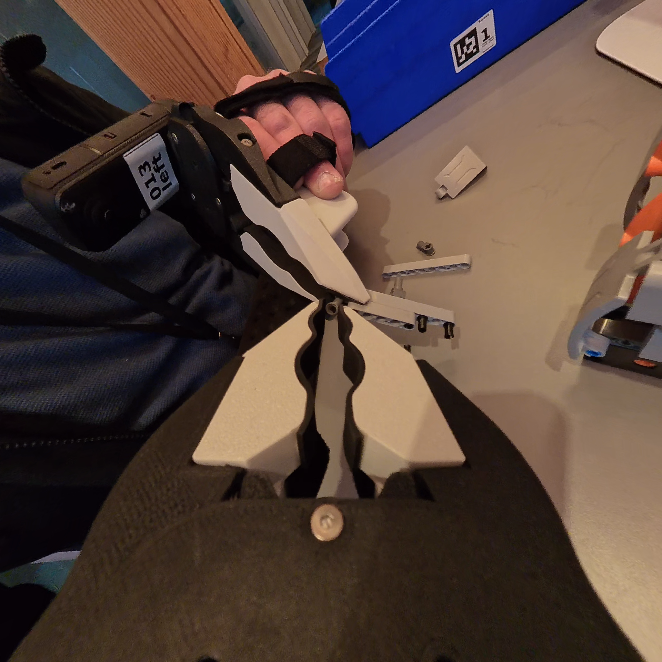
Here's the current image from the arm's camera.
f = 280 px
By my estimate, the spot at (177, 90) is 55.2 centimeters from the camera.
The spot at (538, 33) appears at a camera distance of 28.5 centimeters.
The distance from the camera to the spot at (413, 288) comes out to 22.6 centimeters.
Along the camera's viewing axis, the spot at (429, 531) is 4.8 centimeters out.
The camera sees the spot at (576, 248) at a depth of 17.2 centimeters.
